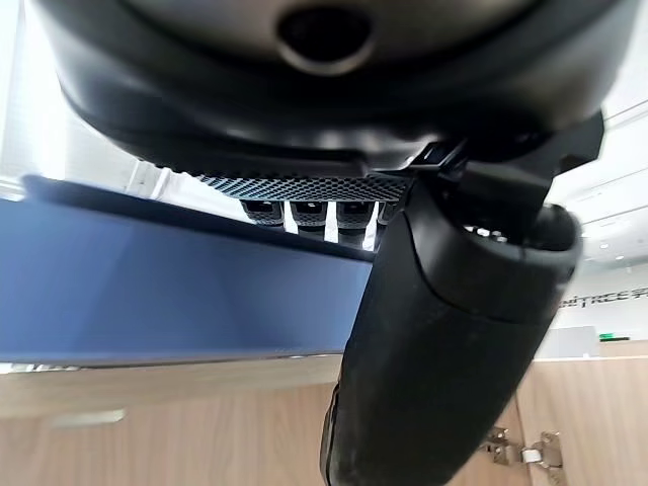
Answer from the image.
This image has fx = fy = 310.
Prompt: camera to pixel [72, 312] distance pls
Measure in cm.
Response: 8.3

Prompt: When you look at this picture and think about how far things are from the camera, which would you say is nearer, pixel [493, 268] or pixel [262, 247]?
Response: pixel [493, 268]

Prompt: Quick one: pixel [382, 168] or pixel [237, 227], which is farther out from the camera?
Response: pixel [237, 227]

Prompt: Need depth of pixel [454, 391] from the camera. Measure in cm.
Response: 6.7

